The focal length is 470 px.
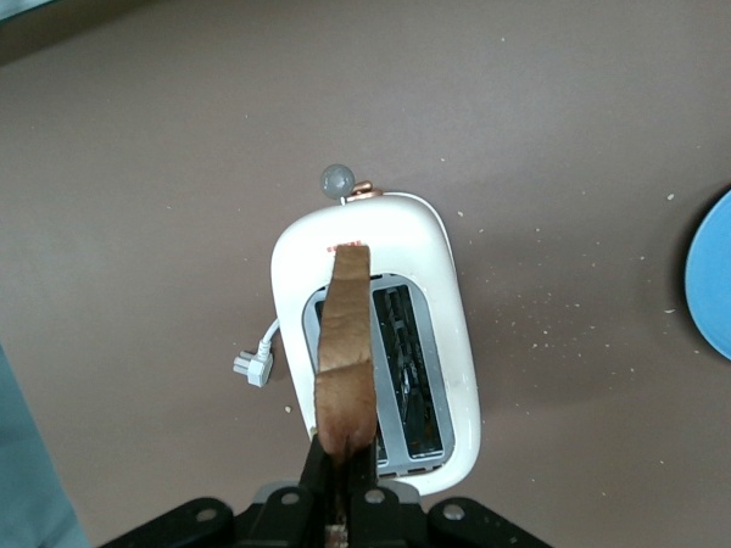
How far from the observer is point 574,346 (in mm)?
471

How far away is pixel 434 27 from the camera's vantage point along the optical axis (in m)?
0.438

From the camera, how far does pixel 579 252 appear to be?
0.455 m

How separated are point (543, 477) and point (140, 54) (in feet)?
1.986

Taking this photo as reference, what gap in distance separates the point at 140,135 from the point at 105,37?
0.100 metres

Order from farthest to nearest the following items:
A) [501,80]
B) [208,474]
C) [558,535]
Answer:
[208,474]
[558,535]
[501,80]

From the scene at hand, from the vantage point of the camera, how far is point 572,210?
1.475 feet

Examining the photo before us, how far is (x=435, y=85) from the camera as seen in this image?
0.446 meters

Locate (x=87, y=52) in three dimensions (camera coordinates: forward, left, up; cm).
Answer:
(48.1, 28.1, 22.3)

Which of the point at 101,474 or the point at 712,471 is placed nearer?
the point at 712,471

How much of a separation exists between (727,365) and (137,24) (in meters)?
0.674

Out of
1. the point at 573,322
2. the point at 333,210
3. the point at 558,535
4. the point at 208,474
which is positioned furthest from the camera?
the point at 208,474

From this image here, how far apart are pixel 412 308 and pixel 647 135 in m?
0.294

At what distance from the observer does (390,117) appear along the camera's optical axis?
456 millimetres

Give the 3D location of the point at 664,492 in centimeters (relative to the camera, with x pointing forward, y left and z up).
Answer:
(48.4, -31.5, -23.1)

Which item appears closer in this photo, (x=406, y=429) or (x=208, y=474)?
(x=406, y=429)

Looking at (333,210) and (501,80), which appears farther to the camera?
(501,80)

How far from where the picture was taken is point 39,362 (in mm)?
548

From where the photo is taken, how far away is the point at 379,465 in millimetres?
348

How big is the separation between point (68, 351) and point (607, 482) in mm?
614

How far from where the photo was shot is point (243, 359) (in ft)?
1.623

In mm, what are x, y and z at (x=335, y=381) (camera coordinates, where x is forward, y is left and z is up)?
(140, 9, -32)
